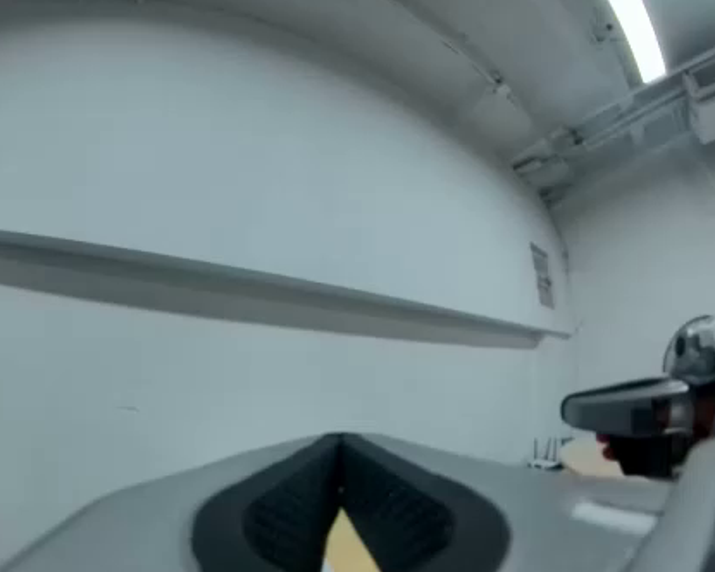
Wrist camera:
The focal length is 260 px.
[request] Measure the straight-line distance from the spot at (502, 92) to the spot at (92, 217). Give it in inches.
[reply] 108.8 inches
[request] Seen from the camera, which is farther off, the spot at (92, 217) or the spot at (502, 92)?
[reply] the spot at (502, 92)
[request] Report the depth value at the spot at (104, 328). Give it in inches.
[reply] 26.9 inches
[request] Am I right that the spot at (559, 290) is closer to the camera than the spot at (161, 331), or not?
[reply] no
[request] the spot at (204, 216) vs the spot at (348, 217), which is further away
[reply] the spot at (348, 217)
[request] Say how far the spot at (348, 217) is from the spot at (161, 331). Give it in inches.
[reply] 36.1 inches
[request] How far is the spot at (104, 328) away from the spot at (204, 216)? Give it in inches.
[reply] 22.3 inches
